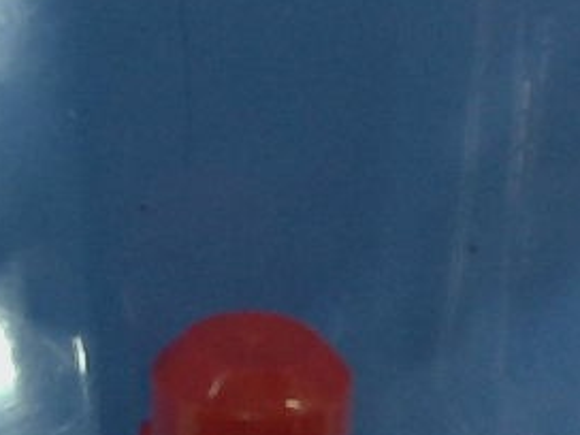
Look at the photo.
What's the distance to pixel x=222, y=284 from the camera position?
Roughly 15.6 cm.
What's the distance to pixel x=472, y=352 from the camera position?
Roughly 17.1 cm.
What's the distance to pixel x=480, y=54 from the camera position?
Roughly 14.9 cm.
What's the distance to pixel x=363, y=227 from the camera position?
Roughly 15.7 cm.
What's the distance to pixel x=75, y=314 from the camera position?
Roughly 15.3 cm.
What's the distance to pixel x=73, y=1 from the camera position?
Roughly 13.3 cm.
